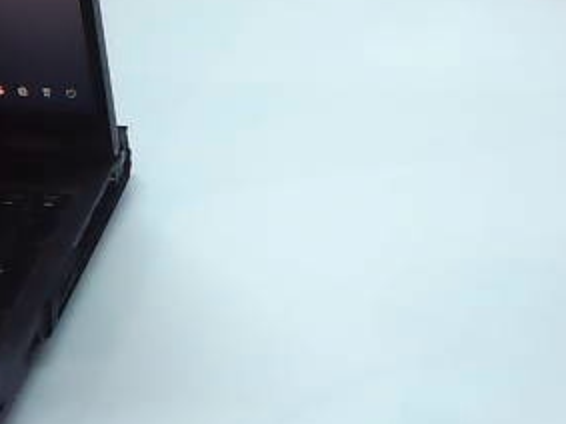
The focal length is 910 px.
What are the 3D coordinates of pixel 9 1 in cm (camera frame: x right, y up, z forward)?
(-10.3, 8.0, 34.6)

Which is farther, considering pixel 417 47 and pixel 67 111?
pixel 417 47

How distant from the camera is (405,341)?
309 millimetres

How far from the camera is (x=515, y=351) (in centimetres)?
30.3

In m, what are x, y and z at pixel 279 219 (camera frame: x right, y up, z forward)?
(-0.002, -0.003, 0.373)

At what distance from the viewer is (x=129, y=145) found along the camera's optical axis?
42.8 centimetres

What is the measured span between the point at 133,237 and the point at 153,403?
0.304 feet

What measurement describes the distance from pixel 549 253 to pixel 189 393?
0.149m

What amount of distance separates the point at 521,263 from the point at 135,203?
160mm

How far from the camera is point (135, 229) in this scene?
0.369 m

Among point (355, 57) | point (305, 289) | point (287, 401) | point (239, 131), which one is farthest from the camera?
point (355, 57)

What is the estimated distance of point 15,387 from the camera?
0.286 metres

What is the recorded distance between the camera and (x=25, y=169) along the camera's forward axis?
37.1 centimetres

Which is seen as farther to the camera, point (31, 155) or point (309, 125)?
point (309, 125)

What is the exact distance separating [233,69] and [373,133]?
102mm

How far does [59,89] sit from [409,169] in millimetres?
152

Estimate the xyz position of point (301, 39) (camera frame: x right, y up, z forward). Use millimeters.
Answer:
(10, 100, 521)

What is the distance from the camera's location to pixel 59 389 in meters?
0.297

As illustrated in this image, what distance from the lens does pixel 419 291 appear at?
1.083 feet

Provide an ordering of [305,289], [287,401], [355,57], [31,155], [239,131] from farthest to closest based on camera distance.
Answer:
[355,57] → [239,131] → [31,155] → [305,289] → [287,401]

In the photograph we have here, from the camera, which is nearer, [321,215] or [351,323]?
[351,323]

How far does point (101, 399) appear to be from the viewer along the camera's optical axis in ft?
0.961
